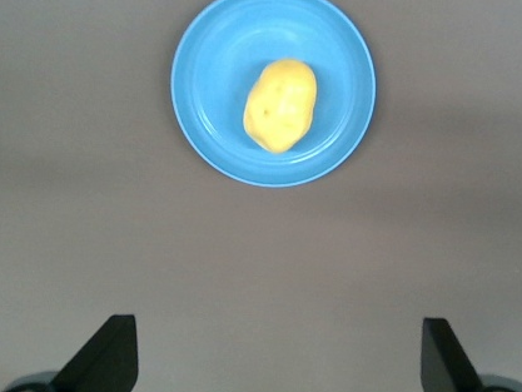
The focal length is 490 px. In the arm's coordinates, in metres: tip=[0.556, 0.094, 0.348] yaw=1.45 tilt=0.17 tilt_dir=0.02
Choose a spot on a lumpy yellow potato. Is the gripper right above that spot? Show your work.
Lumpy yellow potato: pixel (278, 115)
Going straight down, the gripper lands at: (293, 125)
Gap right in the image ~ -0.014 m
Gap up in the image ~ 0.008 m
Image right, in the arm's axes = (cos(yaw), sin(yaw)) = (cos(1.45), sin(1.45)) = (0.121, 0.993)
Image up, in the arm's axes = (-sin(yaw), cos(yaw)) = (-0.993, 0.121)
Move = gap right * image right + gap up * image up = -0.014 * (0.121, 0.993) + 0.008 * (-0.993, 0.121) = (-0.010, -0.013) m
New position = tip + move = (0.556, 0.094) + (-0.010, -0.013) = (0.546, 0.081) m
Length of the move = sqrt((-0.010)**2 + (-0.013)**2) = 0.016 m
Lined up (within 0.02 m)? 0.016 < 0.02, so yes
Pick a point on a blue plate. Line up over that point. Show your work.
Blue plate: pixel (255, 25)
Going straight down, the gripper lands at: (293, 125)
Gap right in the image ~ -0.035 m
Gap up in the image ~ 0.088 m
Image right, in the arm's axes = (cos(yaw), sin(yaw)) = (cos(1.45), sin(1.45)) = (0.121, 0.993)
Image up, in the arm's axes = (-sin(yaw), cos(yaw)) = (-0.993, 0.121)
Move = gap right * image right + gap up * image up = -0.035 * (0.121, 0.993) + 0.088 * (-0.993, 0.121) = (-0.092, -0.024) m
New position = tip + move = (0.556, 0.094) + (-0.092, -0.024) = (0.464, 0.070) m
Length of the move = sqrt((-0.092)**2 + (-0.024)**2) = 0.095 m
Lined up to begin with (within 0.02 m)? 0.095 >= 0.02, so no
